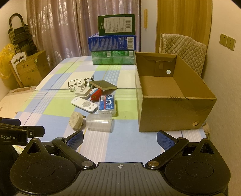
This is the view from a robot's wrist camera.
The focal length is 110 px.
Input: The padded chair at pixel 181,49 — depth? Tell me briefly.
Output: Looks like 68.7 centimetres.
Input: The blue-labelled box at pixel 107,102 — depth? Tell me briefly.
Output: Looks like 37.7 centimetres.
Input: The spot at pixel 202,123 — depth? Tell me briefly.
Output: Looks like 28.2 centimetres.
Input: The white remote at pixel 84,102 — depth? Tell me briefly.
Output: Looks like 40.7 centimetres.
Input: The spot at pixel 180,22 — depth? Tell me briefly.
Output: Looks like 58.4 centimetres.
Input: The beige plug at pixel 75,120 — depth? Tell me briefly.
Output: Looks like 31.9 centimetres.
